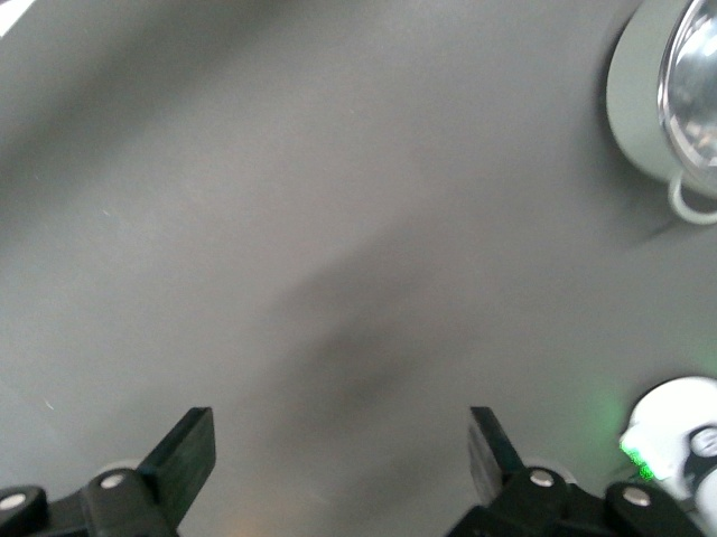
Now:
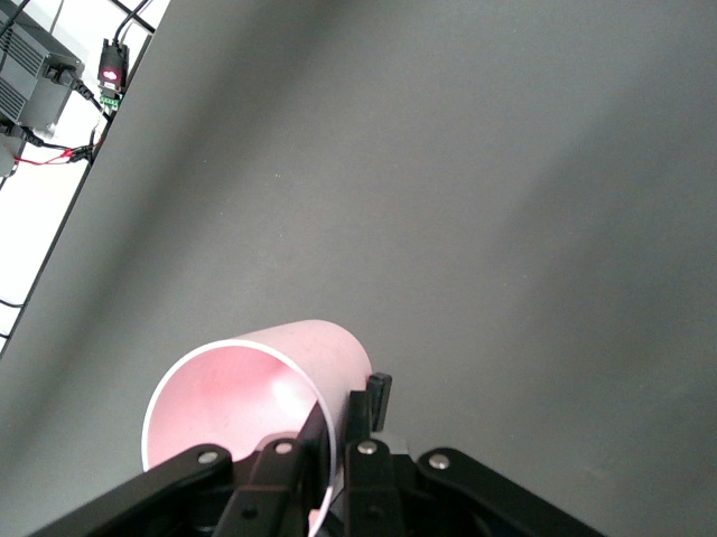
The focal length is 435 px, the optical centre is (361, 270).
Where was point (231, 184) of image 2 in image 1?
[61, 206]
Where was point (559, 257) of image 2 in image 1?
[324, 348]
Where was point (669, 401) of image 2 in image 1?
[378, 463]
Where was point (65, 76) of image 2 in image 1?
out of view
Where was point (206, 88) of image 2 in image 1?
[49, 115]
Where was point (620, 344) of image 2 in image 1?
[354, 418]
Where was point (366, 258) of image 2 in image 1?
[173, 304]
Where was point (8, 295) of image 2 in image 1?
out of view
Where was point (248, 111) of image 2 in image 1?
[87, 149]
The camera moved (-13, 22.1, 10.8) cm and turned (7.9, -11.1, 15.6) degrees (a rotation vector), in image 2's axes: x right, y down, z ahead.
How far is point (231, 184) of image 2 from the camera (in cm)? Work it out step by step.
In image 1: (61, 206)
Lens distortion: small
Corrected for the turn = (61, 206) rotated by (-7.9, 11.1, -15.6) degrees = (173, 333)
Parallax in y = 333 − 184 = 149 px
Pixels from centre = 333 − 270 = 63 px
Depth = (focal length × move down − pixels from centre × move ahead) / parallax = (435 × 22.1 − 63 × 10.8) / 149 = (9613.5 − 680.4) / 149 = 8933.1 / 149 = 60.0 cm
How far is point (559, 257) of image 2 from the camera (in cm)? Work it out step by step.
In image 1: (324, 348)
Lens distortion: small
Corrected for the turn = (324, 348) rotated by (-7.9, 11.1, -15.6) degrees = (440, 408)
Parallax in y = 408 − 257 = 151 px
Pixels from centre = 408 − 270 = 138 px
Depth = (focal length × move down − pixels from centre × move ahead) / parallax = (435 × 22.1 − 138 × 10.8) / 151 = (9613.5 − 1490.4) / 151 = 8123.1 / 151 = 53.8 cm
